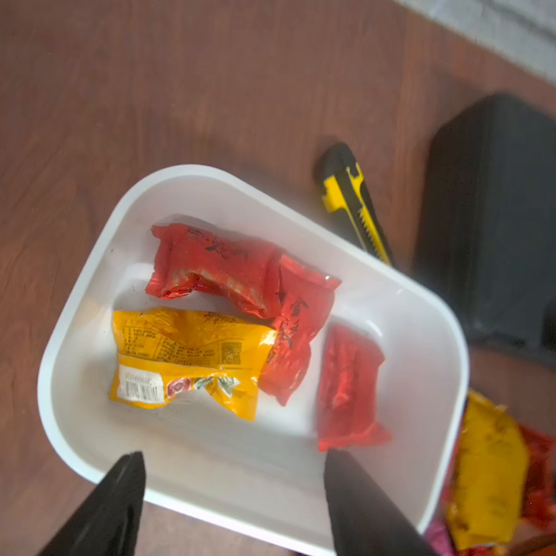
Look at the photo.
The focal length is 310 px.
In the camera view, which way is the small red foil sachet near column 353, row 356 from the white storage box near column 232, row 471: left or right? -> Right.
To bring the white storage box near column 232, row 471 over to the small red foil sachet near column 353, row 356, does the robot need to move it down or up in the image? -> Up.
Is a 8 inches forward movement of the gripper going to overshoot the small red foil sachet near column 353, row 356 with the fingertips? -> Yes.
